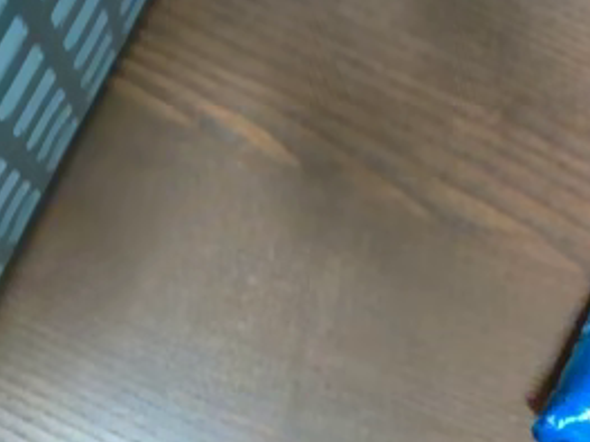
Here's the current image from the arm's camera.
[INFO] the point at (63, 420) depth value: 35.3cm
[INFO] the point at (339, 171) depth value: 38.2cm
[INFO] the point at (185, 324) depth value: 36.5cm
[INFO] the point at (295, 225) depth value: 37.6cm
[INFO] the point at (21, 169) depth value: 31.0cm
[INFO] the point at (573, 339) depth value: 37.8cm
